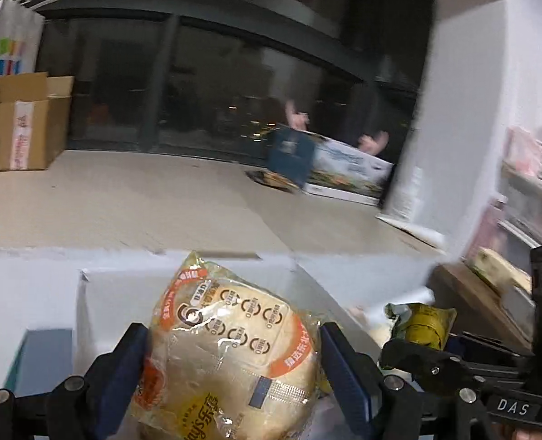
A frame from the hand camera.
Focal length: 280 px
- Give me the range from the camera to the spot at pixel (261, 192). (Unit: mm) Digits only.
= 640
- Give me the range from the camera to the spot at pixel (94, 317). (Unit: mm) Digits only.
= 266
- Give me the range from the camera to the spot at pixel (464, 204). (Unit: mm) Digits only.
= 644
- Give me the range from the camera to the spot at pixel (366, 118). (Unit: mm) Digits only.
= 993
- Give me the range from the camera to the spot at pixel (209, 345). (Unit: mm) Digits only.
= 95
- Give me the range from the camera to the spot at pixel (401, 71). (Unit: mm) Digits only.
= 874
